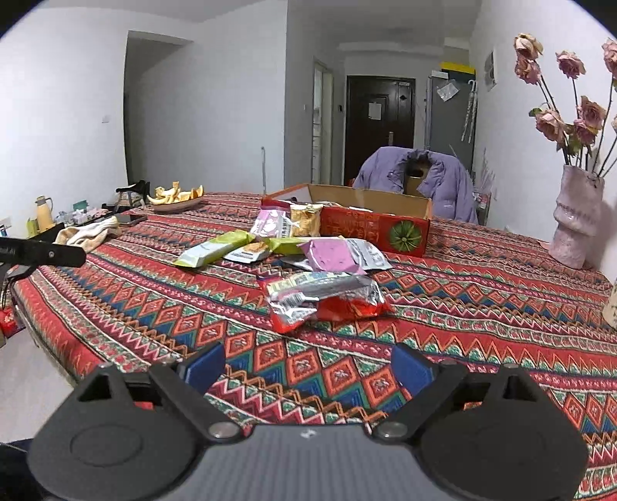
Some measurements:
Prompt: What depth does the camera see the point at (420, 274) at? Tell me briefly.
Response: Maybe 42.3 cm.

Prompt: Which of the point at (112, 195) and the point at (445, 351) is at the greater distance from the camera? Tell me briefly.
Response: I think the point at (112, 195).

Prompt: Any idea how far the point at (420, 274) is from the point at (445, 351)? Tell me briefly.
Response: My estimate is 18.1 cm.

